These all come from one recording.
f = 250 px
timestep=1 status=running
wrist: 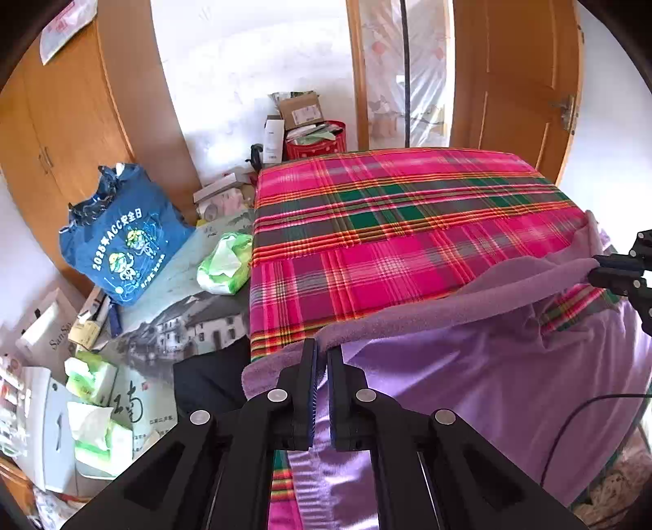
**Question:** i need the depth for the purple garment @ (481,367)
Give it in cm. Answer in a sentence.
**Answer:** Seen from the camera, the purple garment @ (481,367) lies at a depth of 17.7 cm.

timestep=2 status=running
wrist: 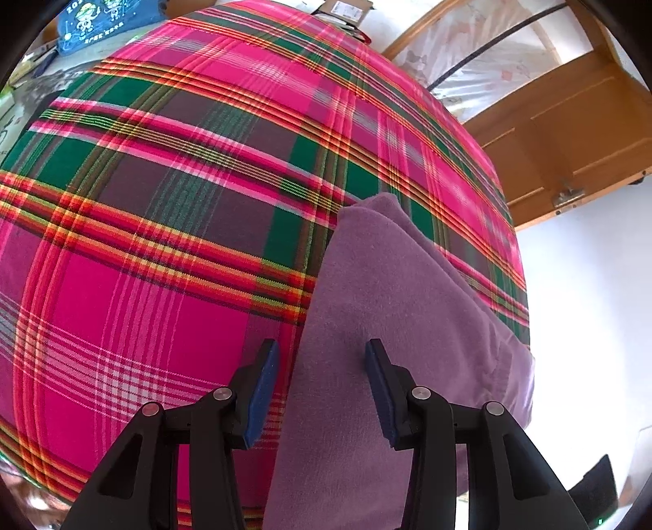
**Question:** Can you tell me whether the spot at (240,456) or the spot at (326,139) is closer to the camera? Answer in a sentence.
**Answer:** Measured from the camera, the closer of the spot at (240,456) and the spot at (326,139) is the spot at (240,456).

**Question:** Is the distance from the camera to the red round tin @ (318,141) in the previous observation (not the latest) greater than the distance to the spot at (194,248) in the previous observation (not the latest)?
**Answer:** yep

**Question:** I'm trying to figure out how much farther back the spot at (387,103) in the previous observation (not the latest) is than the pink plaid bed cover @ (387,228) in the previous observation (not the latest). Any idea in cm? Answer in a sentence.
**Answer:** Subtracting the depth of the pink plaid bed cover @ (387,228) in the previous observation (not the latest) from that of the spot at (387,103) in the previous observation (not the latest) gives 99.9 cm.

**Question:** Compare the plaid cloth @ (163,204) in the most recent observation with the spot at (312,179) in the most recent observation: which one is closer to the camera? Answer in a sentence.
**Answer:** In the depth comparison of the plaid cloth @ (163,204) in the most recent observation and the spot at (312,179) in the most recent observation, the closer one is the plaid cloth @ (163,204) in the most recent observation.

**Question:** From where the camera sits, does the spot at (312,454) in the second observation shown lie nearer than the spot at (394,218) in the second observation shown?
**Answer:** yep

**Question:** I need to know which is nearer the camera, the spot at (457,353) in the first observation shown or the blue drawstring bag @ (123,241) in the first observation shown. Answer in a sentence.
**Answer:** Comparing how far the spot at (457,353) in the first observation shown and the blue drawstring bag @ (123,241) in the first observation shown are from the camera, the nearer is the spot at (457,353) in the first observation shown.

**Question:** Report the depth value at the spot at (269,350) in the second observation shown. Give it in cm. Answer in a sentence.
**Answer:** The scene depth at the spot at (269,350) in the second observation shown is 10.4 cm.

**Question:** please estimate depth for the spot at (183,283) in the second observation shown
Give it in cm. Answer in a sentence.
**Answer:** Seen from the camera, the spot at (183,283) in the second observation shown lies at a depth of 11.1 cm.

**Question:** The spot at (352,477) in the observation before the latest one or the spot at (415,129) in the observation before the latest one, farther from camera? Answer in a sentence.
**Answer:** Looking at the spot at (352,477) in the observation before the latest one and the spot at (415,129) in the observation before the latest one, the one further back is the spot at (415,129) in the observation before the latest one.

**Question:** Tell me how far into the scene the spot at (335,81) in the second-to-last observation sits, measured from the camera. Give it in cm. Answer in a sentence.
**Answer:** Seen from the camera, the spot at (335,81) in the second-to-last observation lies at a depth of 99.8 cm.

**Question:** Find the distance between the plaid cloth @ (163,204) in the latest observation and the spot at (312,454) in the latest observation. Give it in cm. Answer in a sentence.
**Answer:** The Euclidean distance from the plaid cloth @ (163,204) in the latest observation to the spot at (312,454) in the latest observation measures 14.5 cm.

